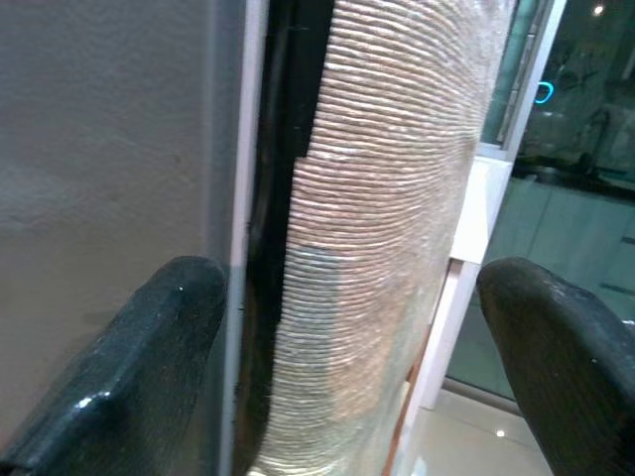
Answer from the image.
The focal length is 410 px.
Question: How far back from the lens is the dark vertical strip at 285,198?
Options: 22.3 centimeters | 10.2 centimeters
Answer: 10.2 centimeters

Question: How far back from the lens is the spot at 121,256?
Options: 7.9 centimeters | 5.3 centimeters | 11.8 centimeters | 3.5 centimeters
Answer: 11.8 centimeters

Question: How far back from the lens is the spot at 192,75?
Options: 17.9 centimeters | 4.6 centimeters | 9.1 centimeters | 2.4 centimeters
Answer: 9.1 centimeters

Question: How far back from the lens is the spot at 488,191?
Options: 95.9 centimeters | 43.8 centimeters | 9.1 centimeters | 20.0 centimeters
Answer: 95.9 centimeters

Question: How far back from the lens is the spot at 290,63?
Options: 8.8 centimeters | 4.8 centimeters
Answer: 8.8 centimeters

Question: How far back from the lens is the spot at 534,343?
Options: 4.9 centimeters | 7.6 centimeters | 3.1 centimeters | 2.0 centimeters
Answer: 7.6 centimeters

